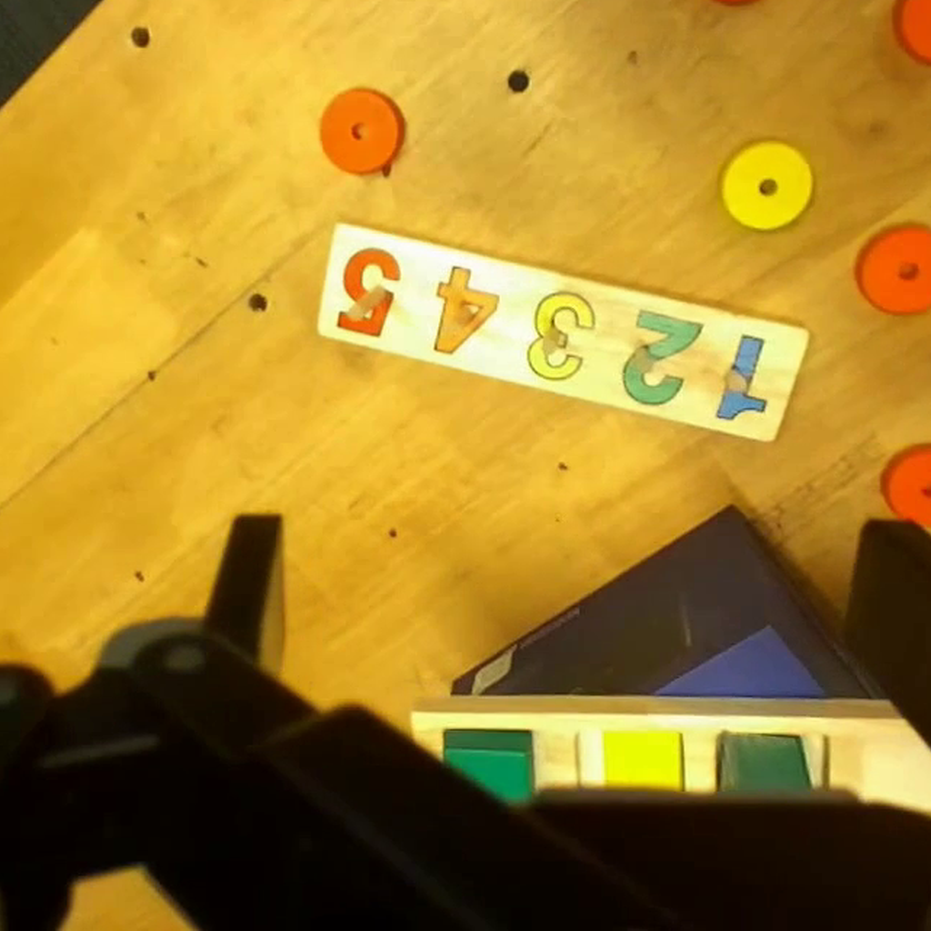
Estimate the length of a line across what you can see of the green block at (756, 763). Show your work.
Actual size ≈ 3.0 cm
Opposite edges: (718, 763), (806, 763)
Size in pixels = 806 − 718 = 88 px
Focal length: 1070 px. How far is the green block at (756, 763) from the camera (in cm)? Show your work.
Distance = focal length × actual size ÷ size in pixels = 1070 × 3.0 ÷ 88 = 36.5 cm
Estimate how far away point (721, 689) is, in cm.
39.8
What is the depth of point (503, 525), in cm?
52.6
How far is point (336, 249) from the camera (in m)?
0.493
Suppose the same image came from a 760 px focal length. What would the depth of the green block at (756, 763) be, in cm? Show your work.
Distance = focal length × actual size ÷ size in pixels = 760 × 3.0 ÷ 88 = 25.9 cm
